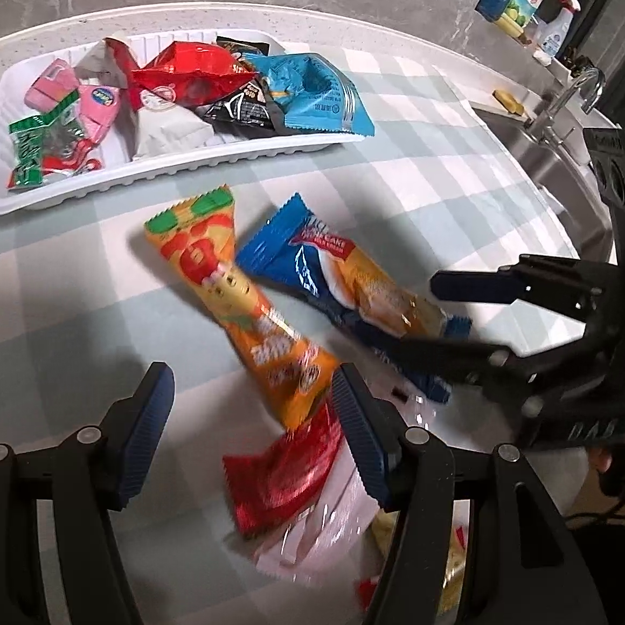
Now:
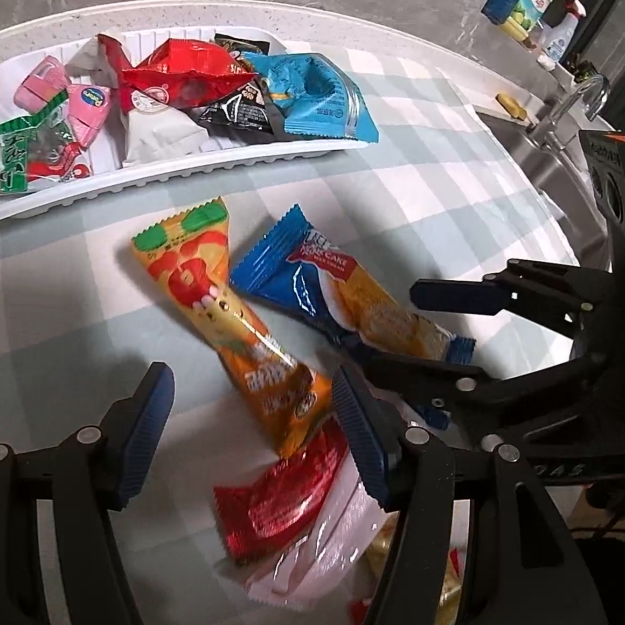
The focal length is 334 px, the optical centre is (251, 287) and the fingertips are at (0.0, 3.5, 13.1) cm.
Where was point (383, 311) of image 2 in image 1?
[380, 288]
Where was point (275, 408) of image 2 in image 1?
[280, 380]
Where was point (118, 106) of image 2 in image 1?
[127, 105]
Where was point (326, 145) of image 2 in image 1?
[324, 138]
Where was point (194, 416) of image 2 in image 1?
[202, 390]
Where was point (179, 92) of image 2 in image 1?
[185, 91]
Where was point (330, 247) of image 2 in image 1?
[329, 231]
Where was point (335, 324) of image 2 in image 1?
[336, 303]
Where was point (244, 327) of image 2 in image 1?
[250, 301]
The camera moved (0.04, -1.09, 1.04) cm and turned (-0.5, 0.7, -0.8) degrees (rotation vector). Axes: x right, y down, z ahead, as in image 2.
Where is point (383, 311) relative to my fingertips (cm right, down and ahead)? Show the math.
In image 1: (380, 288)
Lens distortion: small
With the camera's turn undone = (380, 288) rotated by (0.5, -0.7, 0.8) degrees = (375, 287)
Shift in y = 287 - 311 = -24 px
Pixels from centre = 287 - 287 = 0 px
Depth = (focal length × move down - pixels from centre × move ahead) / shift = (334 × (-1.09) - 0 × 1.04) / (-24) = (-364.06 - 0) / (-24) = -364.06 / (-24) = 15.2 cm
Right of the camera ≈ 6.4 cm
Down from the camera ≈ 1.1 cm
From the fingertips = (right, down, depth) - fingertips = (6.4, 1.1, 15.2) - (0.0, 3.5, 13.1) = (6.4, -2.4, 2.1) cm
Between the fingers? no
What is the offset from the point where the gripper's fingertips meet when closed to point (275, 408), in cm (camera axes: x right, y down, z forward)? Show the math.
In image 1: (280, 380)
Lens distortion: too large to triangulate
Estimated depth ≈ 13.5 cm
Right of the camera ≈ 1.0 cm
Down from the camera ≈ 5.1 cm
From the fingertips = (right, down, depth) - fingertips = (1.0, 5.1, 13.5) - (0.0, 3.5, 13.1) = (1.0, 1.6, 0.4) cm
Between the fingers? maybe
